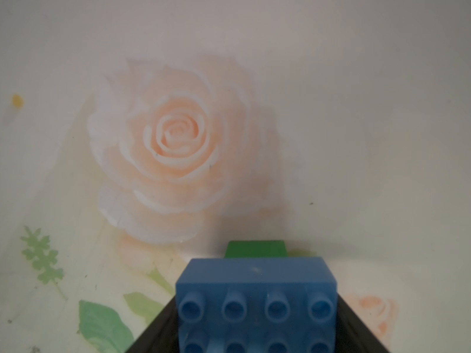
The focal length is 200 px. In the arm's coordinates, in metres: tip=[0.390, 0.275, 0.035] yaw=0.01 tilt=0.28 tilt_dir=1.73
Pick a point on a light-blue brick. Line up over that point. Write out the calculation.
Light-blue brick: at (256, 293)
Spot straight below the gripper: (257, 297)
Error right in the image ~ 0.000 m
Error up in the image ~ 0.016 m
Image right, in the arm's axes = (cos(yaw), sin(yaw)) = (cos(0.01), sin(0.01)) = (1.000, 0.010)
Image up, in the arm's axes = (-sin(yaw), cos(yaw)) = (-0.010, 1.000)
Move = error right * image right + error up * image up = 0.000 * (1.000, 0.010) + 0.016 * (-0.010, 1.000) = (0.000, 0.016) m
Goal = tip + move = (0.390, 0.275) + (0.000, 0.016) = (0.390, 0.291) m
Length of the move = sqrt(0.000**2 + 0.016**2) = 0.016 m
Lined up to begin with (within 0.02 m)? 0.016 < 0.02, so yes
